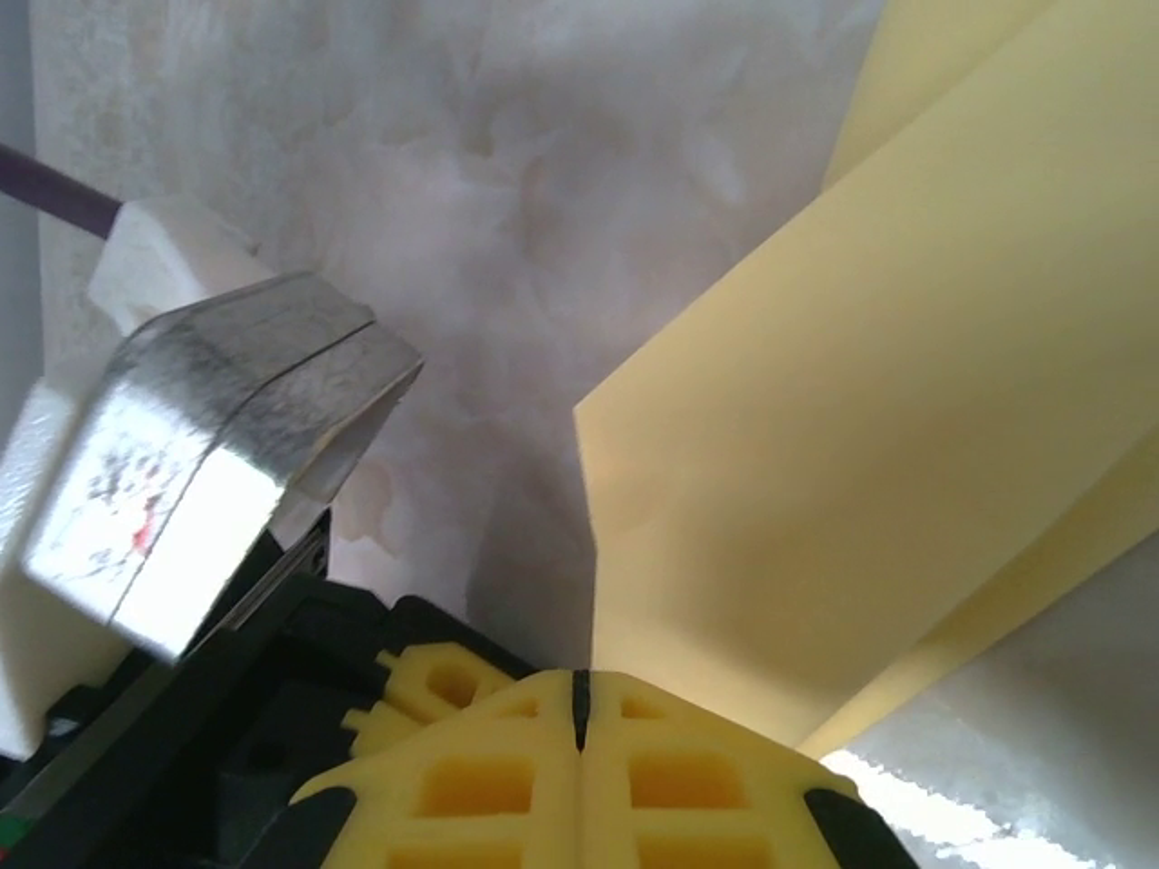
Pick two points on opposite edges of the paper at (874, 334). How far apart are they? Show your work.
Physical span ≈ 5.3 cm
Endpoints: (784, 229), (1042, 531)
Apparent span = √((1042 - 784)² + (531 - 229)²) = 397 px
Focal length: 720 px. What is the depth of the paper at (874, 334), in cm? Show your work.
Distance = focal length · physical span / apparent span = 720 · 5.3 / 397 = 9.6 cm
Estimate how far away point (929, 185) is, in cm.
9.2
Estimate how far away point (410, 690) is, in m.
0.127
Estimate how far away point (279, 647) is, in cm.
12.6
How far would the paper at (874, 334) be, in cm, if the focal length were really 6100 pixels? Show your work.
Distance = focal length · physical span / apparent span = 6100 · 5.3 / 397 = 81.4 cm
